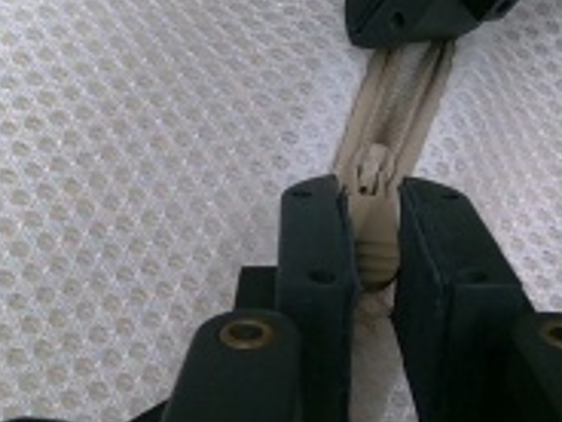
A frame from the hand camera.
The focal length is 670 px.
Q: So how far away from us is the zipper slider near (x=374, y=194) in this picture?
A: 10.7cm or so.
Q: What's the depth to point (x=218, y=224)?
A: 11.9cm.
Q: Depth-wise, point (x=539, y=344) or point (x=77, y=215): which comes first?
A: It looks like point (x=539, y=344) is nearer.
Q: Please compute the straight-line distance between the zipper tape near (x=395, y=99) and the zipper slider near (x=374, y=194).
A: Looks like 2.7cm.
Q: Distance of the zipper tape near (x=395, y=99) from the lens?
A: I'd say 12.5cm.
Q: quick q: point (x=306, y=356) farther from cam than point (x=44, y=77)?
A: No
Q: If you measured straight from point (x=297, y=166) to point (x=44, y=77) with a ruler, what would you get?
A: Around 4.9cm.
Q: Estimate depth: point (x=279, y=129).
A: Around 12.4cm.
